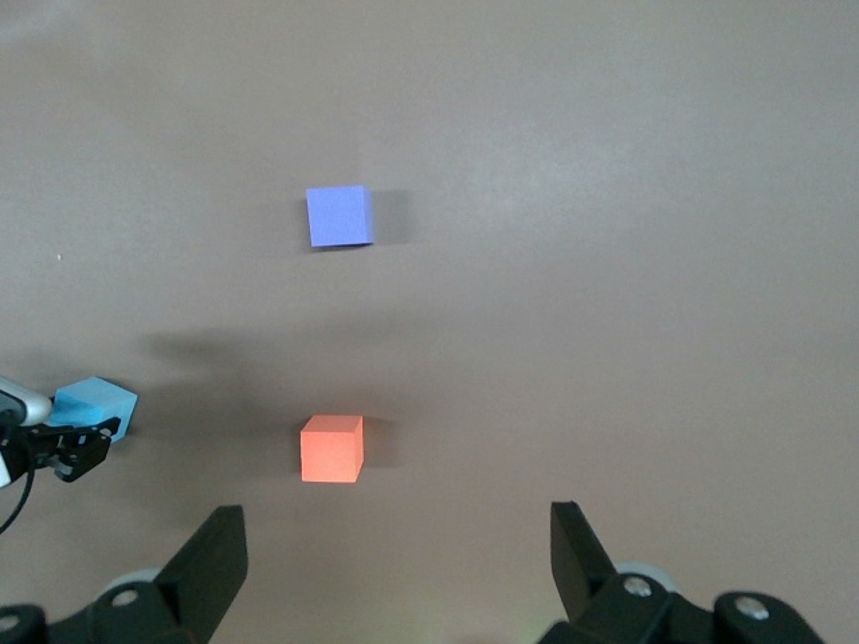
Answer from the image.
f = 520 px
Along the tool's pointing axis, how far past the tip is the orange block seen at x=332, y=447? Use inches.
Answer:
16.0 inches
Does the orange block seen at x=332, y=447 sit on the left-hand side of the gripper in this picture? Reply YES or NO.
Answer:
YES
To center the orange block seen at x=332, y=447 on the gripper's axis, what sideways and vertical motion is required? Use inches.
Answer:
left 3.9 inches; down 5.0 inches
